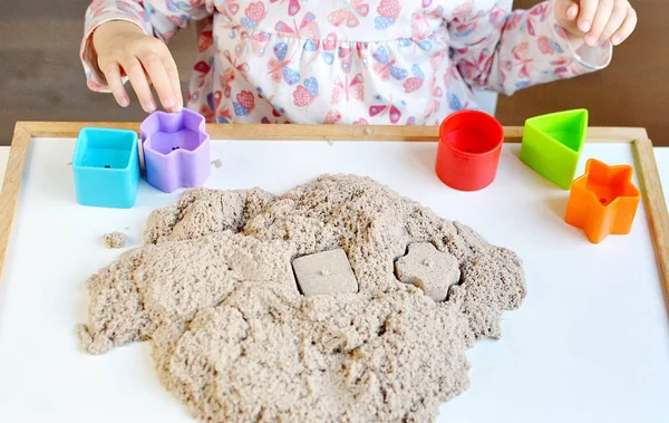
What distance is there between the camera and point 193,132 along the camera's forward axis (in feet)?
2.73

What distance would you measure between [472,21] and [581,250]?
311 mm

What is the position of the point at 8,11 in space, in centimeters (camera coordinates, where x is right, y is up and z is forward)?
(-64, 39, 169)

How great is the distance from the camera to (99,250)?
0.76 meters

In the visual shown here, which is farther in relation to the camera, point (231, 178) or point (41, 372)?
point (231, 178)

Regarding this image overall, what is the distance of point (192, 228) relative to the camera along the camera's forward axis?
756 mm

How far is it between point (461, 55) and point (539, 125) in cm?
21

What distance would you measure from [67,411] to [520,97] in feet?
3.46

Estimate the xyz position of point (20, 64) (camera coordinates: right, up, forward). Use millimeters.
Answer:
(-591, 277, 1627)

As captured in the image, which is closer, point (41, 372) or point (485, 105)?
point (41, 372)

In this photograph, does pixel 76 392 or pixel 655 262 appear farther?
pixel 655 262

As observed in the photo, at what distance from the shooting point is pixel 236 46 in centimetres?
94

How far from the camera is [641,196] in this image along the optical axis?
2.75 ft

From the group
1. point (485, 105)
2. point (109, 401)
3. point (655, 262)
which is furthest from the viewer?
point (485, 105)

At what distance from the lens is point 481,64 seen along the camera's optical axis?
1.02 metres

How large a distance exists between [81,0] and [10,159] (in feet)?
3.12

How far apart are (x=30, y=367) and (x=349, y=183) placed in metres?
0.32

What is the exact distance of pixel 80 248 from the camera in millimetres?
760

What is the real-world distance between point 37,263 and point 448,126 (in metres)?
0.41

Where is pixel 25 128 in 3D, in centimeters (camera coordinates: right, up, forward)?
(-31, 8, 86)

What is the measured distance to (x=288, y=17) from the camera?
91 cm

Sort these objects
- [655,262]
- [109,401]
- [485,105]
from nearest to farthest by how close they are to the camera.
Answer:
1. [109,401]
2. [655,262]
3. [485,105]

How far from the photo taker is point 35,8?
1692 mm
